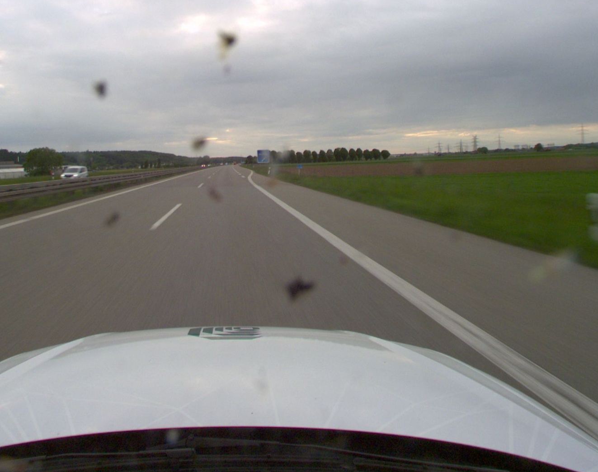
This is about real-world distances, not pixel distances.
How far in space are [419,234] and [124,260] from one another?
6012 mm

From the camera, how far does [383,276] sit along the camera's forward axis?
620 centimetres

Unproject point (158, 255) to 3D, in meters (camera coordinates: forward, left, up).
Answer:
(7.10, 2.34, -0.34)

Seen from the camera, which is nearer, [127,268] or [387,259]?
[127,268]

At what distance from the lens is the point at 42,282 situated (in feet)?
17.4

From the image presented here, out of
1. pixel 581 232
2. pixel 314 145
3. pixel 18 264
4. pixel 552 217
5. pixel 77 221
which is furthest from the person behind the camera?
pixel 314 145

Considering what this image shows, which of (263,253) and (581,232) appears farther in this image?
(581,232)

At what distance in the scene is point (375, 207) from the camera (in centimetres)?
1544

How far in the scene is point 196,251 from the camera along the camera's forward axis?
300 inches

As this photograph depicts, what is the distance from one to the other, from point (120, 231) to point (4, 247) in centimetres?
254

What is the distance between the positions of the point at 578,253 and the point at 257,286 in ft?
16.8

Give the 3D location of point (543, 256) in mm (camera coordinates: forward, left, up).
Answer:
(7832, -3693, -231)

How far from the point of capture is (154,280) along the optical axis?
18.5ft

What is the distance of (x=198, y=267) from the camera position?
6.48 m

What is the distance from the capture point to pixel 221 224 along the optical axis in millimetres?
10650

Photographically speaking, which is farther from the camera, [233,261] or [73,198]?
[73,198]

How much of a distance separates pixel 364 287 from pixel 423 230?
4867mm

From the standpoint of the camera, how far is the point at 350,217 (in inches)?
491

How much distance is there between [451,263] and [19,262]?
657 centimetres

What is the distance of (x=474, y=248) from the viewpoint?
328 inches

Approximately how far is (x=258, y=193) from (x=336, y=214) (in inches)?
355

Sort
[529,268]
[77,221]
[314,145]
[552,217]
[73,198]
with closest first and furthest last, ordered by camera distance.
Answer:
[529,268] → [552,217] → [77,221] → [73,198] → [314,145]

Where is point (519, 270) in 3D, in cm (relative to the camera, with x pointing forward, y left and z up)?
(673, -286, -40)
